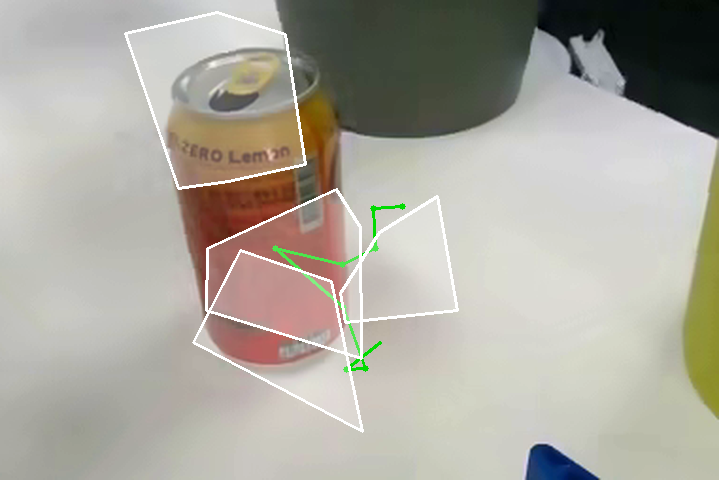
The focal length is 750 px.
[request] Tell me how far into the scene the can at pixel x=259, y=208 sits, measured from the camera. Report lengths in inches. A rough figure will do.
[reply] 10
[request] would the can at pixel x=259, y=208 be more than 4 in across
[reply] Nope.
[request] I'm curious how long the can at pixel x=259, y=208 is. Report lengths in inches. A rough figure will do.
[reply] 5
